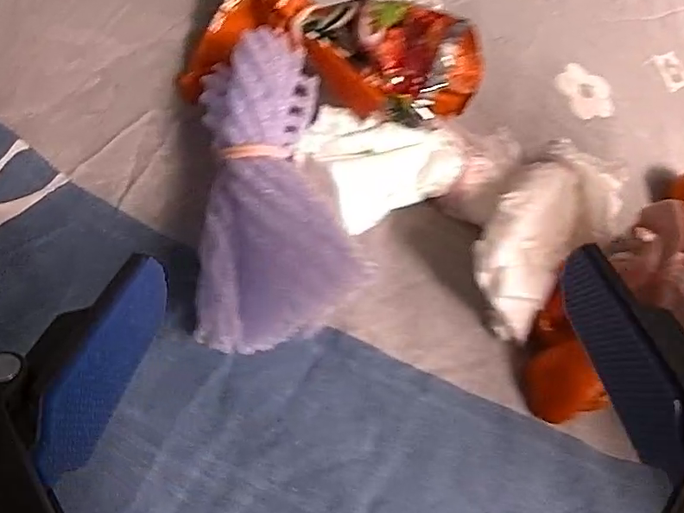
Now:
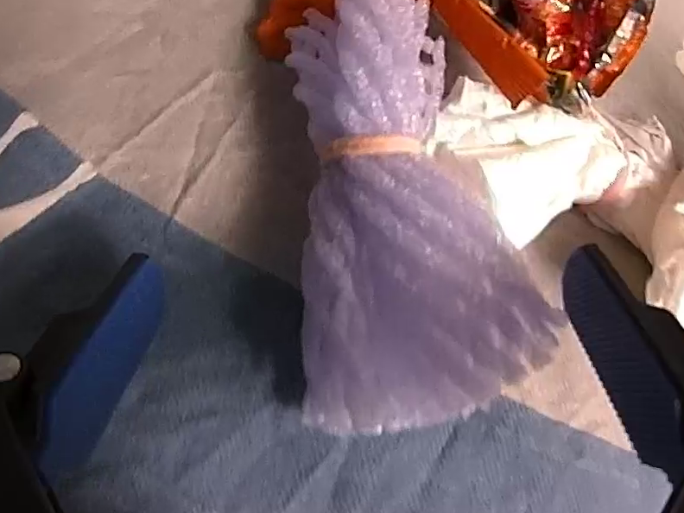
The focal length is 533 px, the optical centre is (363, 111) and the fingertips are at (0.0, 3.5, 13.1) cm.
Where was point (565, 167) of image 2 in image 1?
[406, 168]
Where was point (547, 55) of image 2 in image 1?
[388, 84]
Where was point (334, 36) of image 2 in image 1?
[229, 79]
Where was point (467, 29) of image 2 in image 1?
[330, 69]
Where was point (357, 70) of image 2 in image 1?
[238, 101]
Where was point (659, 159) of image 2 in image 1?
[505, 160]
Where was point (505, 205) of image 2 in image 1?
[352, 195]
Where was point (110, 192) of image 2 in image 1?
[77, 192]
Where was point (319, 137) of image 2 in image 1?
[216, 149]
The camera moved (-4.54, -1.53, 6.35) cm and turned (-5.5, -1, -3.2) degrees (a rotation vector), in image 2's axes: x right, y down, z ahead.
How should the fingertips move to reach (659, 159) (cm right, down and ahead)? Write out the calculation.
Same point in image 1: (505, 160)
Lens distortion: too large to triangulate
Depth ~ 18.5 cm
Right of the camera ~ 11.6 cm
Down from the camera ~ 1.9 cm
Offset = (right, down, depth) - fingertips = (11.6, 1.9, 18.5) - (0.0, 3.5, 13.1) = (11.6, -1.6, 5.4) cm
Between the fingers? no
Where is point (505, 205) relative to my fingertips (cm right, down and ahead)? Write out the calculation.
Same point in image 1: (352, 195)
Lens distortion: small
Without the rotation = (352, 195) rotated by (5.5, 1, 3.2) degrees = (358, 143)
Parallax in x = 358 - 505 = -147 px
Pixels from centre = 358 - 363 = -5 px
Depth = (focal length * move right - pixels from centre * move ahead) / parallax = (533 * (-4.54) - (-5) * 6.35) / (-147) = (-2419.82 - (-31.75)) / (-147) = -2388.07 / (-147) = 16.2 cm
Right of the camera ~ 4.5 cm
Down from the camera ~ 3.0 cm
Offset = (right, down, depth) - fingertips = (4.5, 3.0, 16.2) - (0.0, 3.5, 13.1) = (4.5, -0.5, 3.1) cm
Between the fingers? no
